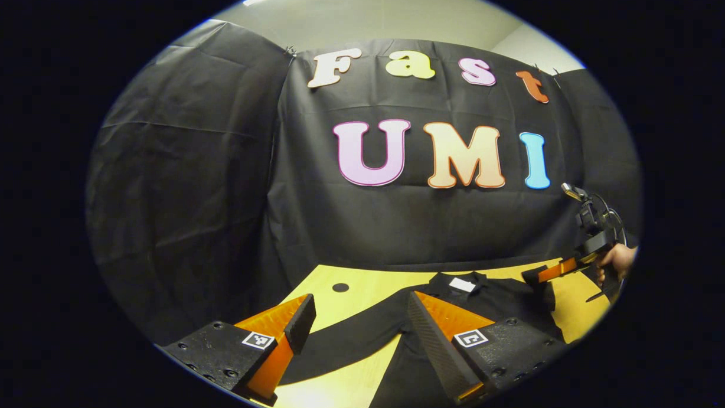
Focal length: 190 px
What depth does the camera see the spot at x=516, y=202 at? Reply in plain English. Close to 57.9 cm.
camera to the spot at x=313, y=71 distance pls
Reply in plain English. The spot at x=313, y=71 sits about 72.5 cm away.
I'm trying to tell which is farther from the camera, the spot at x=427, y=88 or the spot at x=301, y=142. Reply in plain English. The more distant is the spot at x=301, y=142.
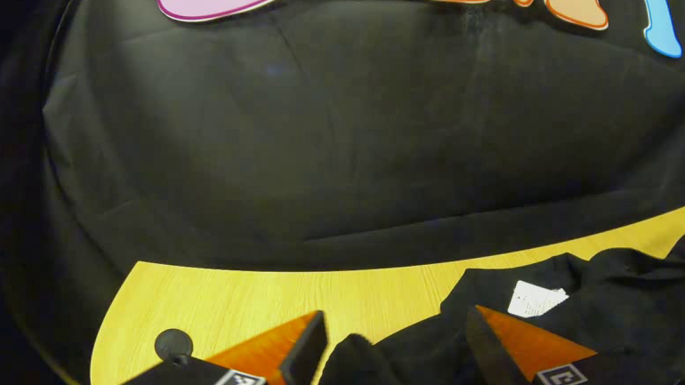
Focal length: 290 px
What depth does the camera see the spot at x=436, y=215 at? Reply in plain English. Close to 40.5 cm.
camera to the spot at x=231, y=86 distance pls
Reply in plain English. The spot at x=231, y=86 sits about 30.4 cm away.
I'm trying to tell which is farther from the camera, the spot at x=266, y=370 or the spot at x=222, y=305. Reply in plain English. The more distant is the spot at x=222, y=305.
